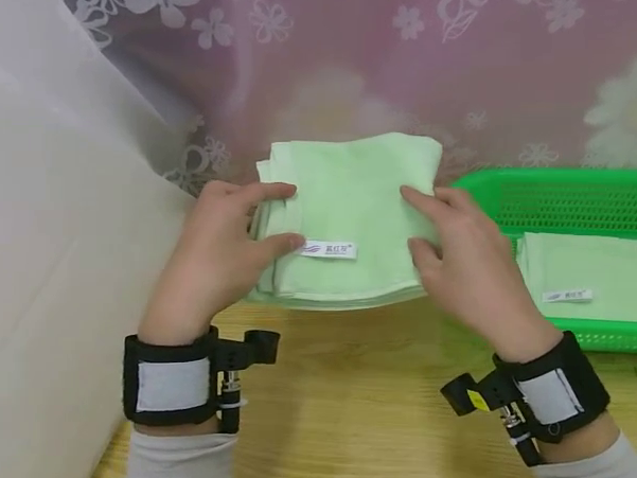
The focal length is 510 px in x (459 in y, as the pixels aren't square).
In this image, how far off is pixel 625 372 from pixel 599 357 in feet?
0.096

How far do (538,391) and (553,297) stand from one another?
286 millimetres

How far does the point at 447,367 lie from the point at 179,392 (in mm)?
305

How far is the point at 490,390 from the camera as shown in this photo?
316mm

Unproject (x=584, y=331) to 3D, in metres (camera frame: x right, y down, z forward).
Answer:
(0.256, 0.100, 0.458)

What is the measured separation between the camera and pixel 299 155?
0.491 meters

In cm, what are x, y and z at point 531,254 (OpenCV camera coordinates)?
(25.9, 2.1, 59.1)

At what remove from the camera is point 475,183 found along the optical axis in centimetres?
63.1

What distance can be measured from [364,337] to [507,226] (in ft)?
0.831

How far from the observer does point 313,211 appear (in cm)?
47.3

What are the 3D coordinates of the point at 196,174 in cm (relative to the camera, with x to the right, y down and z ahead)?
(-15.0, -8.9, 67.8)

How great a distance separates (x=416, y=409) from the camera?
49.9cm

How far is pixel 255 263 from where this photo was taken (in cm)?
37.7

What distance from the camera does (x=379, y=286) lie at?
1.405 ft

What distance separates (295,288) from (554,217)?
0.396 meters

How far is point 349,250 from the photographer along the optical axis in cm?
44.4

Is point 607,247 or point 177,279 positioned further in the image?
point 607,247

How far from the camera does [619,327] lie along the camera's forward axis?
0.450 meters

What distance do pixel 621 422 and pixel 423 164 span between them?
32.9cm
